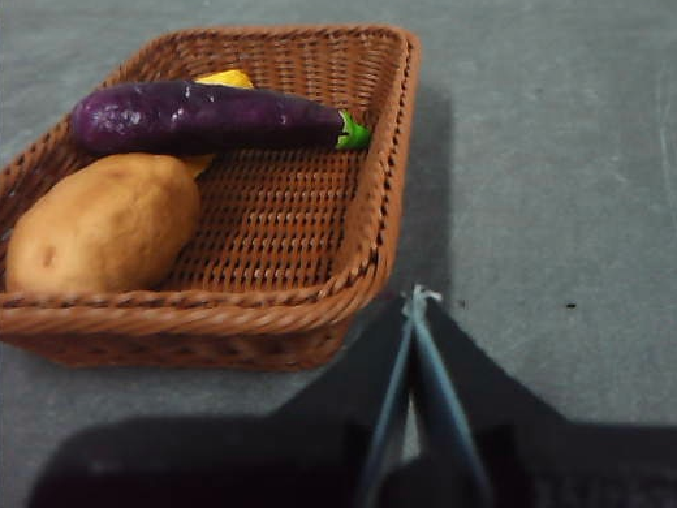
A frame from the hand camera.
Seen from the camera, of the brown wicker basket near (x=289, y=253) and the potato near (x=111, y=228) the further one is the brown wicker basket.
